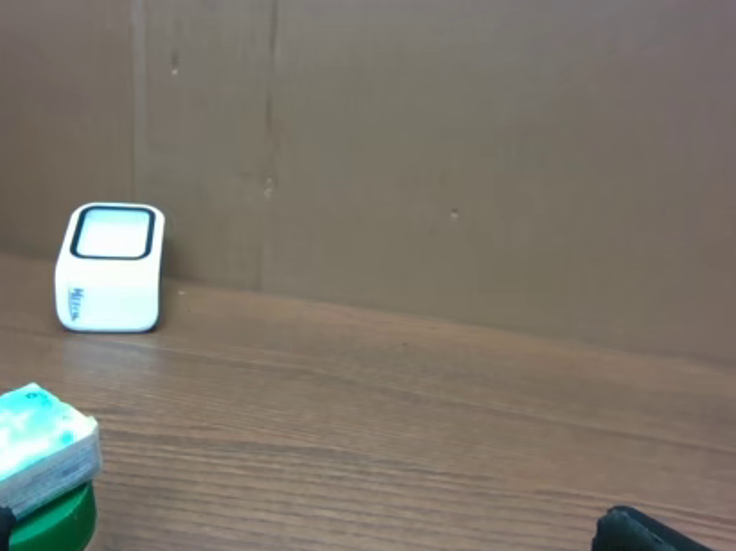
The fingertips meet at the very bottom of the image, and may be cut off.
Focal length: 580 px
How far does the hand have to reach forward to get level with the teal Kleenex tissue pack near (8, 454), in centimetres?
10.2
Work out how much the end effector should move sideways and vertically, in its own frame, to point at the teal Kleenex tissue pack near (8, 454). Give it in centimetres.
11.5 left and 6.3 down
